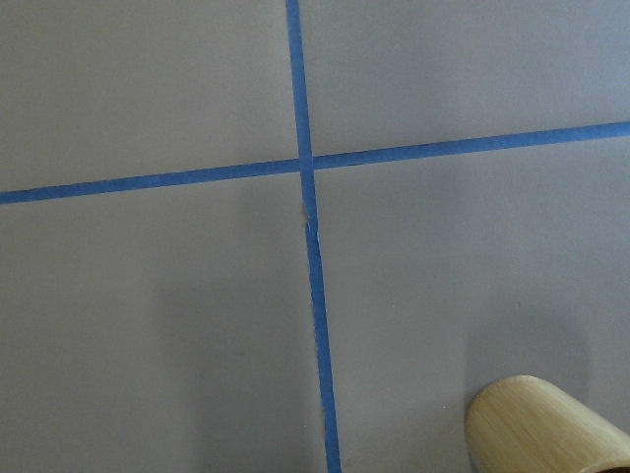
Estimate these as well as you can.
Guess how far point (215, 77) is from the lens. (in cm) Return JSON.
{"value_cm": 35.5}
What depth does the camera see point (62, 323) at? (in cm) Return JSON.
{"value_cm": 35.7}
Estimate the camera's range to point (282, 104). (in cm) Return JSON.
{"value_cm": 35.0}
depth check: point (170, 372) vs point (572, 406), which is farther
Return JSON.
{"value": "point (170, 372)"}
